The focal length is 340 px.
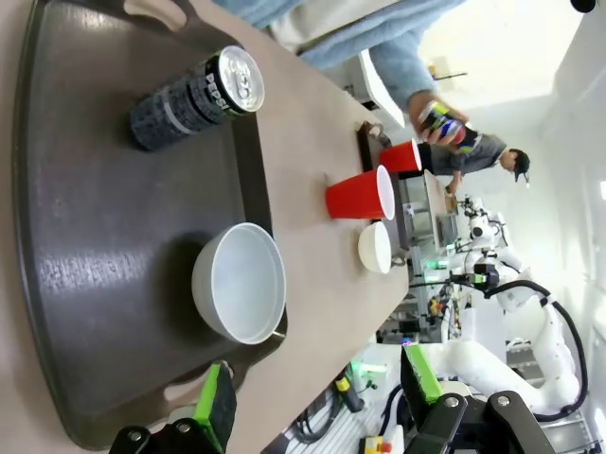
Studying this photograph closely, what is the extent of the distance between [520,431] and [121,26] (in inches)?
15.03

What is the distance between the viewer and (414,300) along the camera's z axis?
2.44m

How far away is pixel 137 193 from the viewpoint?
27.0cm

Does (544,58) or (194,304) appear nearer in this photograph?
(194,304)

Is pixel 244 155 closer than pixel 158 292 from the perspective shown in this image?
No

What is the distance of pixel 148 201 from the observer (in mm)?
279

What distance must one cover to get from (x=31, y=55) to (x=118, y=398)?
0.899 ft

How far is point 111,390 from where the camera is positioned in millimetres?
222

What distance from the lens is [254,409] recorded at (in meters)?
0.35

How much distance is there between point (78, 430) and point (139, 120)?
0.25 metres

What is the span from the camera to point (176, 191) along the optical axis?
1.007ft

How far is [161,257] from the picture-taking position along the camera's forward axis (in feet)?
0.94

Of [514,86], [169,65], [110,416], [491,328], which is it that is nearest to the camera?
[110,416]

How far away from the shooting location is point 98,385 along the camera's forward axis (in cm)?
21.4

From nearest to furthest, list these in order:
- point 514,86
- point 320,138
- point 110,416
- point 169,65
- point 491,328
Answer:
point 110,416
point 169,65
point 320,138
point 491,328
point 514,86

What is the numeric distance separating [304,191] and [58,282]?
0.38m

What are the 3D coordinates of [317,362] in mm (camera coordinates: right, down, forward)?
(33, 192, 489)

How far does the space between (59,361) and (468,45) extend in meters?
4.33

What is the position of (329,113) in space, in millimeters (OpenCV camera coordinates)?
(67, -244, 658)

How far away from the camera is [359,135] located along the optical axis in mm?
791

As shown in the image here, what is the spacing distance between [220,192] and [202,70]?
163mm

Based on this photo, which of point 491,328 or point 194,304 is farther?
point 491,328

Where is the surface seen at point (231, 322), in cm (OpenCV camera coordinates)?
(-6.1, 8.4, 31.8)
